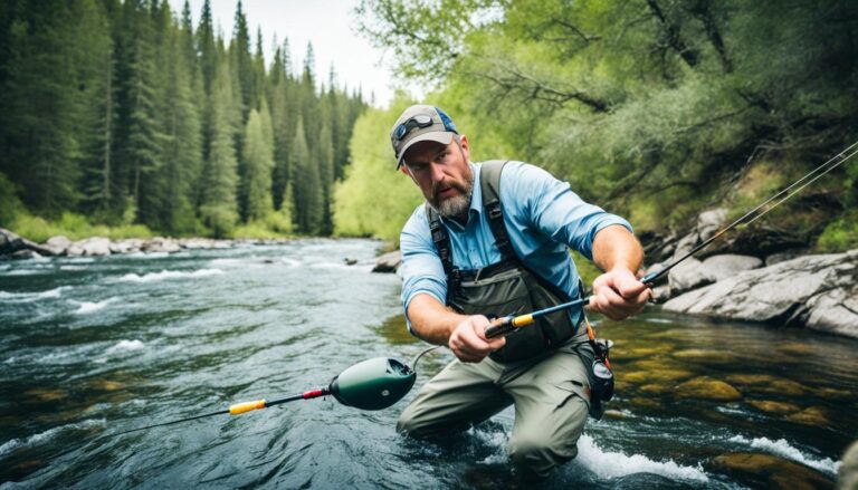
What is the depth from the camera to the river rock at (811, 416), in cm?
352.4
